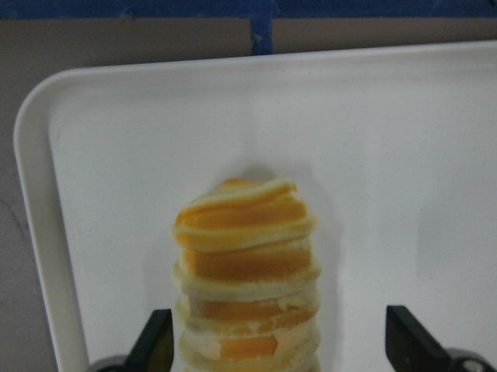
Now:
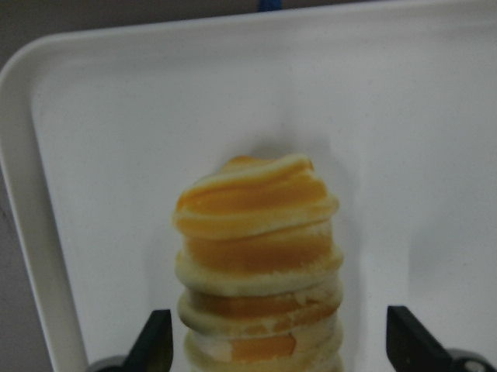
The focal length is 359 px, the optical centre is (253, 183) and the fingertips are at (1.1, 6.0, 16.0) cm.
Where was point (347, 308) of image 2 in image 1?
[324, 314]
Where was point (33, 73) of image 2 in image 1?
[53, 100]
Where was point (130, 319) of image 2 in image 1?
[130, 321]
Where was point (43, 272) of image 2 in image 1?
[53, 277]
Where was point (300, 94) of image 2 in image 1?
[286, 126]
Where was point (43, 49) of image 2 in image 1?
[64, 81]
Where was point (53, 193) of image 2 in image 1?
[65, 206]
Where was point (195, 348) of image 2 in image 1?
[188, 347]
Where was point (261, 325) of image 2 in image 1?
[247, 327]
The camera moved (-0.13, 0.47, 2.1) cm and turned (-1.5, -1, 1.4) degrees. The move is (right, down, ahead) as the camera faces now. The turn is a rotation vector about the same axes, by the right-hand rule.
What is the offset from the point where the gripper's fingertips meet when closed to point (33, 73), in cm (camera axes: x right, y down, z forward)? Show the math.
In image 1: (53, 100)
Lens distortion: small
Corrected for the turn = (53, 100) rotated by (1.5, 1, -1.4) degrees = (58, 96)
Disparity in x = 58 − 33 = 25 px
Pixels from centre = 58 − 253 = -195 px
Depth = (focal length × move right − pixels from centre × move ahead) ÷ disparity = (359 × (-0.13) − (-195) × 2.1) ÷ 25 = (-46.67 − (-409.5)) ÷ 25 = 362.83 ÷ 25 = 14.5 cm
Right of the camera = (x − centre x) × depth ÷ focal length = (33 − 253) × 14.5 ÷ 359 = -8.9 cm
Down from the camera = (y − centre y) × depth ÷ focal length = (73 − 183) × 14.5 ÷ 359 = -4.4 cm
From the fingertips = (right, down, depth) − fingertips = (-8.9, -4.4, 14.5) − (1.1, 6.0, 16.0) = (-10.0, -10.4, -1.5) cm
Between the fingers? no
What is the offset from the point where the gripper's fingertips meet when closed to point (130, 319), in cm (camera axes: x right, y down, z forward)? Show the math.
In image 1: (130, 321)
Lens distortion: small
Corrected for the turn = (130, 321) rotated by (1.5, 1, -1.4) degrees = (141, 312)
Disparity in x = 141 − 130 = 11 px
Pixels from centre = 141 − 253 = -112 px
Depth = (focal length × move right − pixels from centre × move ahead) ÷ disparity = (359 × (-0.13) − (-112) × 2.1) ÷ 11 = (-46.67 − (-235.2)) ÷ 11 = 188.53 ÷ 11 = 17.1 cm
Right of the camera = (x − centre x) × depth ÷ focal length = (130 − 253) × 17.1 ÷ 359 = -5.9 cm
Down from the camera = (y − centre y) × depth ÷ focal length = (319 − 183) × 17.1 ÷ 359 = 6.5 cm
From the fingertips = (right, down, depth) − fingertips = (-5.9, 6.5, 17.1) − (1.1, 6.0, 16.0) = (-7.0, 0.5, 1.1) cm
Between the fingers? no
